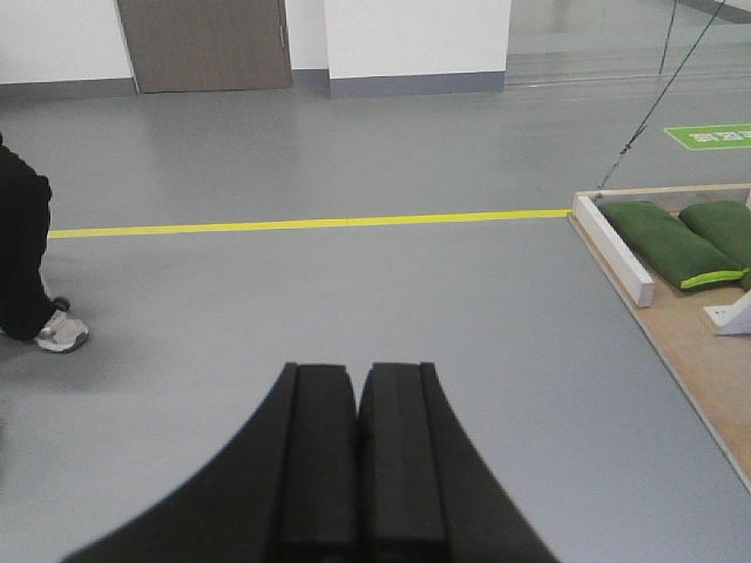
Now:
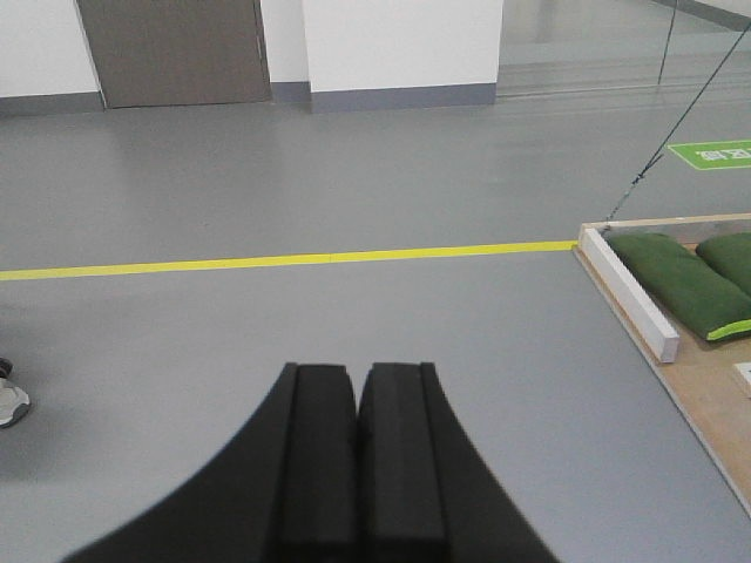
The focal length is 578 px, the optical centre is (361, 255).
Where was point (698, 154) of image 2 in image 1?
[692, 136]
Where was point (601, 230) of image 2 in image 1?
[593, 198]
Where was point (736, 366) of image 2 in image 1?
[705, 309]
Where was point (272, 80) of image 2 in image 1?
[294, 67]
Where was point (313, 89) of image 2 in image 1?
[332, 76]
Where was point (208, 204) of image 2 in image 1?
[236, 176]
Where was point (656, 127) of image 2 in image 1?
[654, 112]
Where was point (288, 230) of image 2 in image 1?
[309, 199]
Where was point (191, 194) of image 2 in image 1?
[220, 168]
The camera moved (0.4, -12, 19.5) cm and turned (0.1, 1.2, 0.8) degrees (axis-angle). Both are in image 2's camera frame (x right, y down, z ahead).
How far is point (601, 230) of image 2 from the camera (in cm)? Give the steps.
In image 1: (593, 198)
Lens distortion: small
Corrected for the turn = (593, 198) rotated by (-0.1, -1.2, -0.8) degrees = (578, 196)
Shift in y = 196 − 230 = -34 px
Pixels from centre = 196 − 255 = -59 px
Depth = (focal length × move down − pixels from centre × move ahead) ÷ shift = (578 × (-12) − (-59) × 19.5) ÷ (-34) = (-6936 − (-1150.5)) ÷ (-34) = -5785.5 ÷ (-34) = 170.2 cm
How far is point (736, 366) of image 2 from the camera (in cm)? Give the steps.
In image 1: (705, 309)
Lens distortion: small
Corrected for the turn = (705, 309) rotated by (-0.1, -1.2, -0.8) degrees = (690, 305)
Shift in y = 305 − 366 = -61 px
Pixels from centre = 305 − 255 = 50 px
Depth = (focal length × move down − pixels from centre × move ahead) ÷ shift = (578 × (-12) − 50 × 19.5) ÷ (-61) = (-6936 − 975) ÷ (-61) = -7911 ÷ (-61) = 129.7 cm
